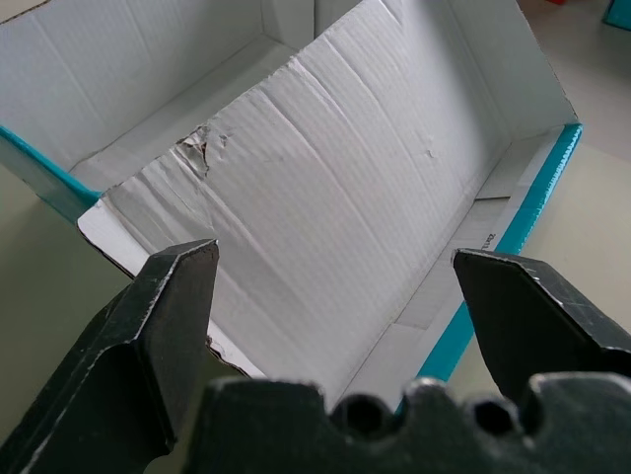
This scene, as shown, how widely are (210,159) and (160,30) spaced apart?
0.549ft

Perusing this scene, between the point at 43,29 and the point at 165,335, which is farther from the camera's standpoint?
the point at 43,29

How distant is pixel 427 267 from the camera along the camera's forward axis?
0.222 meters

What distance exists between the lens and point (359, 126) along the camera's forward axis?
20.0 centimetres

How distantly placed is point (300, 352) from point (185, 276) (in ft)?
0.383

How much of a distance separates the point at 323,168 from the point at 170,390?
0.141m

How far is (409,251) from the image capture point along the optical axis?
216 millimetres

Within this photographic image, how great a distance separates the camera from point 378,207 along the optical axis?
0.205 m

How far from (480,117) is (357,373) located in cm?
18.6

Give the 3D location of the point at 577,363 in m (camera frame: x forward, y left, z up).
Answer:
(0.061, -0.042, -0.020)

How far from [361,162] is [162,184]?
99 mm

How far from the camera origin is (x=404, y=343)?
0.622ft

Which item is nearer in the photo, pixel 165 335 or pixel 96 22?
pixel 165 335

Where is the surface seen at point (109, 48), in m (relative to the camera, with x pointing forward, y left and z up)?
(0.246, 0.128, 0.120)

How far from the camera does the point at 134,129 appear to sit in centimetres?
28.1

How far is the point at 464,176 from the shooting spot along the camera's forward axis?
24.6cm

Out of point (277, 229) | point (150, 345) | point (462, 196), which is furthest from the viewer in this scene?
point (462, 196)

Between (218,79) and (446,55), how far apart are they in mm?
168

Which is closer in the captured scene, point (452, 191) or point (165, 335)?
point (165, 335)

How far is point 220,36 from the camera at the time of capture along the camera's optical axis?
11.99 inches

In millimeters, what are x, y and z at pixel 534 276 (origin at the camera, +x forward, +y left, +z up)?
(71, -41, -7)

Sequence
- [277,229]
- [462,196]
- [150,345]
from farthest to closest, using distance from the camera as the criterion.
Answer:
[462,196]
[277,229]
[150,345]

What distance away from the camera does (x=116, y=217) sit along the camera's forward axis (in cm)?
14.1
